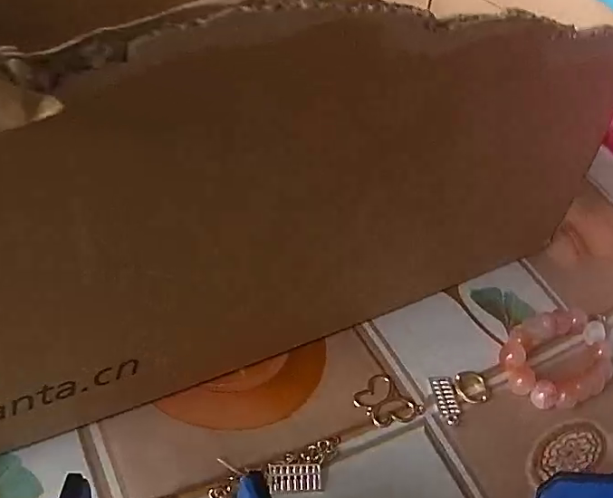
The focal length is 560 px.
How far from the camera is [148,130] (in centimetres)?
9.0

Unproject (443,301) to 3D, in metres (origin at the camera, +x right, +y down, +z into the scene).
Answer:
(0.052, 0.018, 0.206)

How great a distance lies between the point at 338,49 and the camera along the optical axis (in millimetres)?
101

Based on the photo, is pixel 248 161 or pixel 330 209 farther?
pixel 330 209

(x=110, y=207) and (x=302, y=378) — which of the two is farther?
(x=302, y=378)

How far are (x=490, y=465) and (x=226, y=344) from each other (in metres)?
0.089

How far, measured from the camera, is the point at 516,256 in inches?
9.01

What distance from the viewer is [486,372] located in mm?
184

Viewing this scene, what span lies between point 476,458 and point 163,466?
9.4 cm

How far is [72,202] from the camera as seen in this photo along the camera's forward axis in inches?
3.54

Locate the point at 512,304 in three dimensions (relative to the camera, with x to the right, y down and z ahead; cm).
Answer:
(8.4, 1.9, 21.3)

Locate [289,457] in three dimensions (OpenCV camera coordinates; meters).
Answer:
(-0.003, 0.057, 0.145)

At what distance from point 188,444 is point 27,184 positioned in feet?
0.293

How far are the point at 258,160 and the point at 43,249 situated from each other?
1.77 inches

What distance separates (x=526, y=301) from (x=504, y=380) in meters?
0.046

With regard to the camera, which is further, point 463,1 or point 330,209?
point 463,1

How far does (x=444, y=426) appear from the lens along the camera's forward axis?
16.4 cm

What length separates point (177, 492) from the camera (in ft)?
0.429

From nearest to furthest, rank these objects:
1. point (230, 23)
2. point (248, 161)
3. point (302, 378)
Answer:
point (230, 23) → point (248, 161) → point (302, 378)

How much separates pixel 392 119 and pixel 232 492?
0.330ft

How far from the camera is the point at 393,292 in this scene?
0.183 m

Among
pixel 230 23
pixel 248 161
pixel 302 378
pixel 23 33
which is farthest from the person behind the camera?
pixel 23 33

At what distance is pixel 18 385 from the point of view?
0.111 meters
